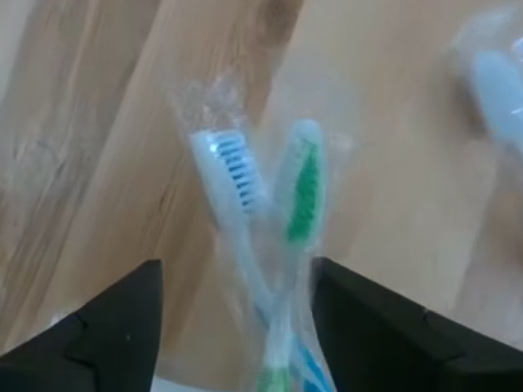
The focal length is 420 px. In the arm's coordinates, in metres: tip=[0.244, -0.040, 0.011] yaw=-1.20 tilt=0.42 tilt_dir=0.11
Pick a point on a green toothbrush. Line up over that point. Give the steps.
Green toothbrush: at (299, 219)
Spot straight below the gripper: (223, 259)
Offset right in the image ≈ 0.024 m
Offset up in the image ≈ 0.012 m
Image right, in the arm's axes = (cos(yaw), sin(yaw)) = (cos(-1.20), sin(-1.20)) = (0.362, -0.932)
Image up, in the arm's axes = (-sin(yaw), cos(yaw)) = (0.932, 0.362)
Move = offset right × image right + offset up × image up = 0.024 × (0.362, -0.932) + 0.012 × (0.932, 0.362) = (0.020, -0.018) m
Target = tip + move = (0.244, -0.040) + (0.020, -0.018) = (0.264, -0.058) m
Length of the move = √(0.020² + (-0.018)²) = 0.027 m
Lined up to begin with (within 0.02 m)? 0.027 ≥ 0.02, so no
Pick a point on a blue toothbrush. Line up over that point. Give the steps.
Blue toothbrush: at (232, 211)
Spot straight below the gripper: (223, 259)
Offset right in the image ≈ 0.001 m
Offset up in the image ≈ 0.014 m
Image right, in the arm's axes = (cos(yaw), sin(yaw)) = (cos(-1.20), sin(-1.20)) = (0.362, -0.932)
Image up, in the arm's axes = (-sin(yaw), cos(yaw)) = (0.932, 0.362)
Move = offset right × image right + offset up × image up = 0.001 × (0.362, -0.932) + 0.014 × (0.932, 0.362) = (0.013, 0.004) m
Target = tip + move = (0.244, -0.040) + (0.013, 0.004) = (0.257, -0.036) m
Length of the move = √(0.013² + 0.004²) = 0.014 m
Lined up to begin with (within 0.02 m)? 0.014 < 0.02, so yes
